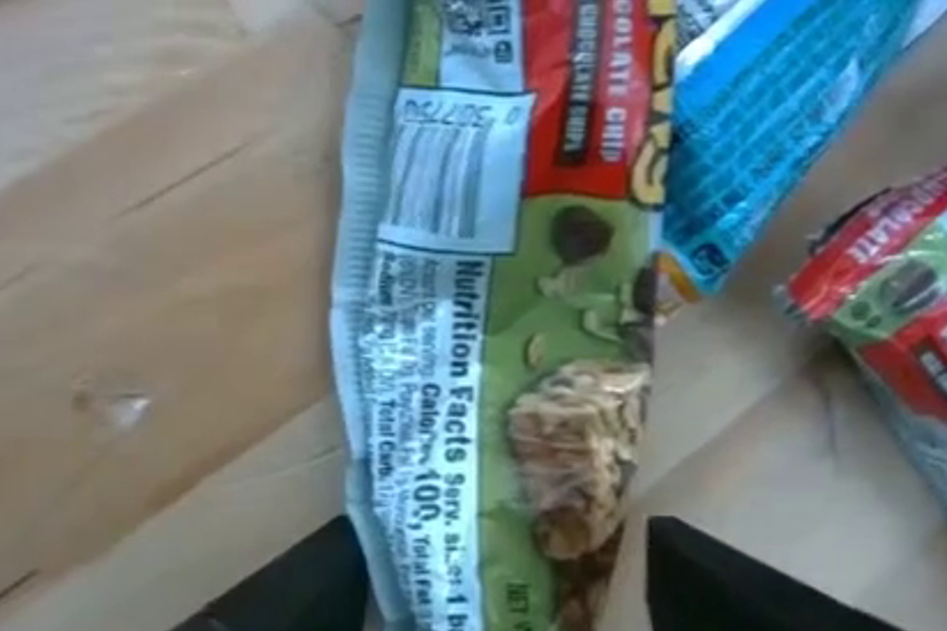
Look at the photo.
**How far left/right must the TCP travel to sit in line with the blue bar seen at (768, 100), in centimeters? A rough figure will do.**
Right: 3 centimeters.

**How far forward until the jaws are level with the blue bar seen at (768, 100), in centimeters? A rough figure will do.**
1 centimeter.

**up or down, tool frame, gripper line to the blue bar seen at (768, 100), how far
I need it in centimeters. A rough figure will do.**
Up: 6 centimeters.

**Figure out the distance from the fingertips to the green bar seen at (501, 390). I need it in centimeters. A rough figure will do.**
3 centimeters.

